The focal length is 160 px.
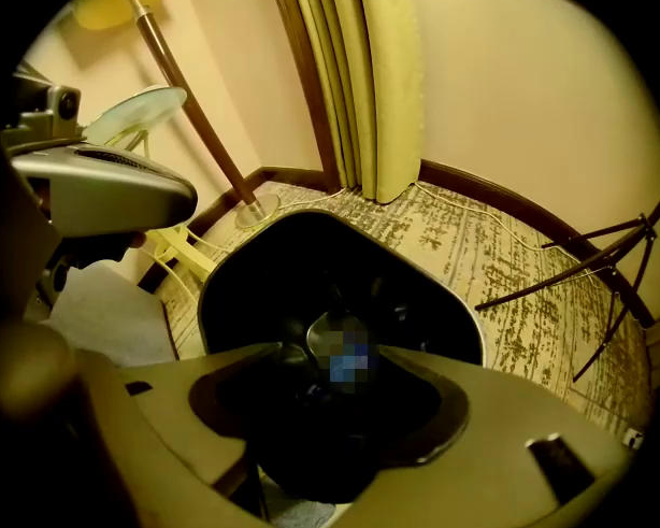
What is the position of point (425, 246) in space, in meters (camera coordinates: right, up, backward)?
(0.313, 0.057, -0.487)

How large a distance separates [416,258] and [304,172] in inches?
26.13

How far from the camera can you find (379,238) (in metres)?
0.544

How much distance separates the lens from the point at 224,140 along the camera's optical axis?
0.679m

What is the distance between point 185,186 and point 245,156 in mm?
1077

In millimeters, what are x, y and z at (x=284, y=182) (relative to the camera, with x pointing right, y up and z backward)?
(-280, 502, -910)

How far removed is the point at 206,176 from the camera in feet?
2.325

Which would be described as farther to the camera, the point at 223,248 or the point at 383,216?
the point at 223,248

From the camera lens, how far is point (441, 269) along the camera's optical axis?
17.12 inches

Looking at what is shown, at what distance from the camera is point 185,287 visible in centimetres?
40.5

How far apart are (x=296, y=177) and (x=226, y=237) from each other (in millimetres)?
489

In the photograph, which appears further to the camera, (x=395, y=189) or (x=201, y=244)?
(x=201, y=244)

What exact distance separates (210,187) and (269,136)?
1.450ft

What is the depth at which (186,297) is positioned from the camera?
1.862 feet

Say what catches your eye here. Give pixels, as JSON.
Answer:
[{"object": "wrapper", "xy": [348, 361]}]

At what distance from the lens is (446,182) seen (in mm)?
596

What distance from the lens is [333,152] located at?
59.3 cm

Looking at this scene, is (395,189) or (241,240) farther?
(241,240)
